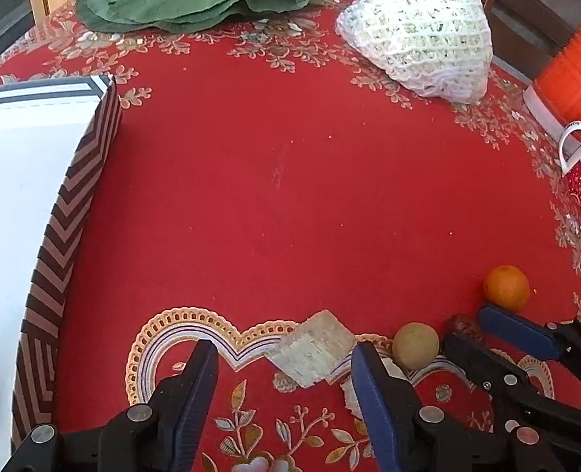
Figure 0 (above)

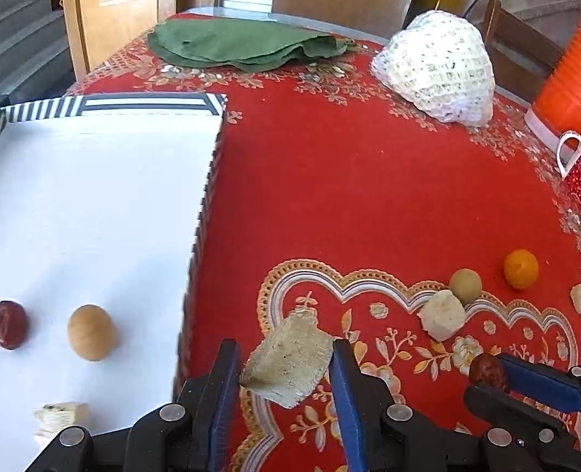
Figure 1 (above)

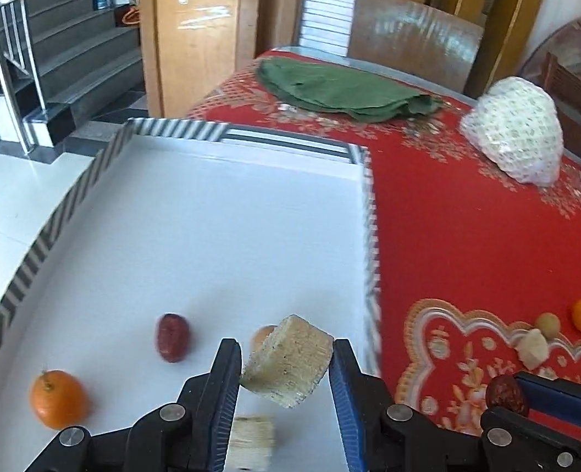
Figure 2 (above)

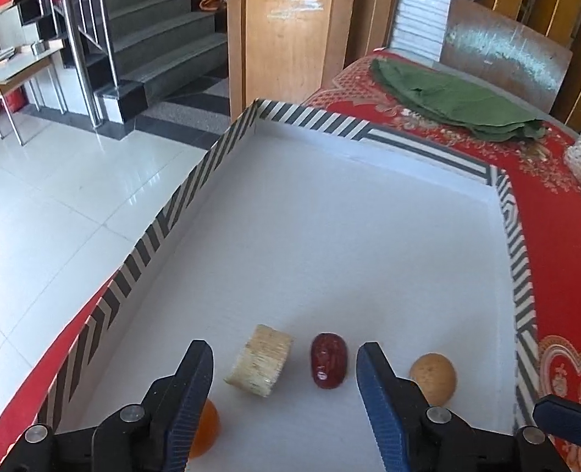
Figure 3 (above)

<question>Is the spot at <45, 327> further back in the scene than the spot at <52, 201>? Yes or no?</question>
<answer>no</answer>
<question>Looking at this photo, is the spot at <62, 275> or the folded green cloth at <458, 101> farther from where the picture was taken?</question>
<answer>the spot at <62, 275></answer>
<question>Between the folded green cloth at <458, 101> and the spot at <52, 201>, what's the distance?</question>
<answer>1.612 m</answer>
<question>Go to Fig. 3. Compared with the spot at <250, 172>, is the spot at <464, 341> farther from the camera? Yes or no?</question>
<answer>no</answer>
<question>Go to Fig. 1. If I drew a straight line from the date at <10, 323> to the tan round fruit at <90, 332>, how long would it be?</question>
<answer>0.056 m</answer>
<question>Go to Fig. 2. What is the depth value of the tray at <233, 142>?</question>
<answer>0.294 m</answer>
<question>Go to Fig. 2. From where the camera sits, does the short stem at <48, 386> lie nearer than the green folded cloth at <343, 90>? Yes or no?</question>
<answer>yes</answer>
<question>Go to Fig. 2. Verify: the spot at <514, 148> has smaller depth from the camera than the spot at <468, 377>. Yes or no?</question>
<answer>no</answer>
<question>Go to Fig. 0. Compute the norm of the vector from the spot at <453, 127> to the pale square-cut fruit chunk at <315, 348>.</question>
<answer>0.257 m</answer>
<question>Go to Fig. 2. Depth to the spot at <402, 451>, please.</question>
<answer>0.063 m</answer>
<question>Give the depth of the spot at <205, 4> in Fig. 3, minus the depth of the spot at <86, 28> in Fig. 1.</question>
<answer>1.492 m</answer>
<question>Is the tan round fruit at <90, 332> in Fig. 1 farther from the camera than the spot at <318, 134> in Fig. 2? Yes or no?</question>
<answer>no</answer>
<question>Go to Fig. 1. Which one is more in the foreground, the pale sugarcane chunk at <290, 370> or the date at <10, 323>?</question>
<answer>the pale sugarcane chunk</answer>
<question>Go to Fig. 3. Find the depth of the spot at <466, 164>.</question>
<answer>0.252 m</answer>
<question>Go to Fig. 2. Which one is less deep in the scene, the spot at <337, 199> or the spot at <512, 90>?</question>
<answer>the spot at <337, 199></answer>
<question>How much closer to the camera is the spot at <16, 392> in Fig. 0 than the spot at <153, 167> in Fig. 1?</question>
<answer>0.152 m</answer>
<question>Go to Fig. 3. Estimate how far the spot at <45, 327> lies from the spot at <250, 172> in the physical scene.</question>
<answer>1.093 m</answer>
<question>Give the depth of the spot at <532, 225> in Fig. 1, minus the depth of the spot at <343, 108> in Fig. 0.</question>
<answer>0.040 m</answer>
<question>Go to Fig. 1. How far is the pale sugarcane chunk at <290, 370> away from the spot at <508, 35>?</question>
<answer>1.115 m</answer>
